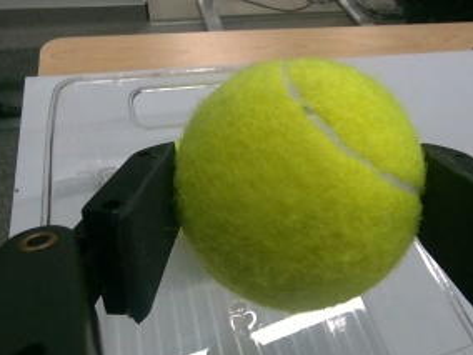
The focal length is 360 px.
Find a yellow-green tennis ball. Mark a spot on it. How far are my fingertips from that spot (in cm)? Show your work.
Where the fingertips would meet: at (288, 184), depth ≈ 10.8 cm
Yellow-green tennis ball: at (300, 172), depth ≈ 8.1 cm
Ahead = object depth - fingertip depth = 8.1 - 10.8 = -2.7 cm
Right of the fingertips ≈ 0.1 cm
Down from the fingertips ≈ -0.2 cm
Total distance = sqrt(ahead^2 + right^2 + down^2) = sqrt((-2.7)^2 + 0.1^2 + (-0.2)^2) = 2.7 cm
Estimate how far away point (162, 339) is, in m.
0.20
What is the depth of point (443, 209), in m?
0.10
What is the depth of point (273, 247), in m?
0.09
